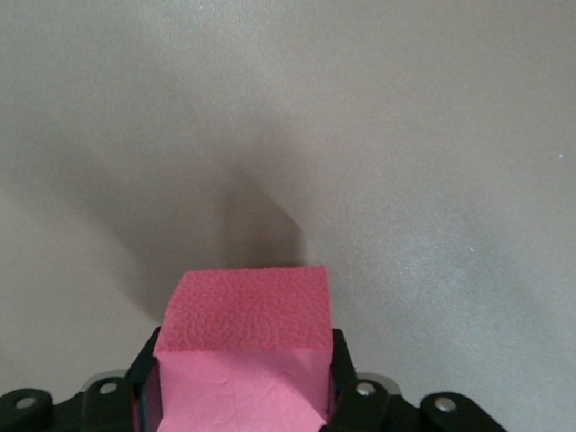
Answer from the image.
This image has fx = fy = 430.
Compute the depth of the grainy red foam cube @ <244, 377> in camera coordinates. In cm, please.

12.9 centimeters.

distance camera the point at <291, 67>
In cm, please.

18.0 centimeters.

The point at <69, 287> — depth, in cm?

20.8 centimeters.

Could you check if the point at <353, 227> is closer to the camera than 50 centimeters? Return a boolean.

True

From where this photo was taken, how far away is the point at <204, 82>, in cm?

18.1 centimeters.

